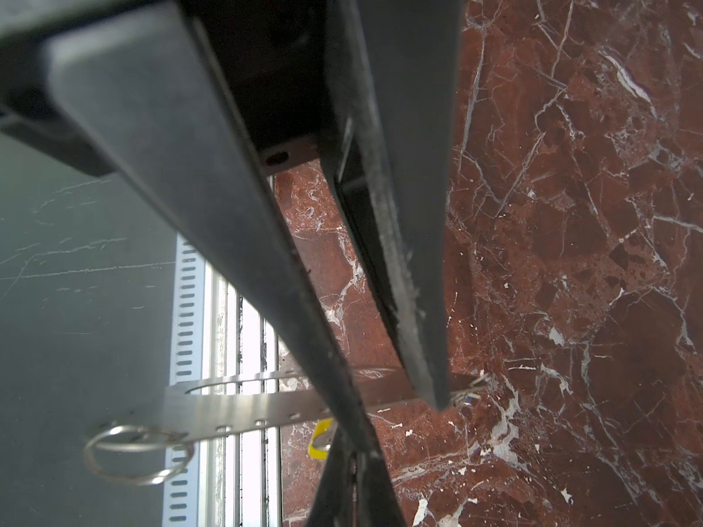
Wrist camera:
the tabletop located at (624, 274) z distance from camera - 37.0cm
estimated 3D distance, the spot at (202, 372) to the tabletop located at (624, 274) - 53.2cm
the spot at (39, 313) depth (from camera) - 38.1cm
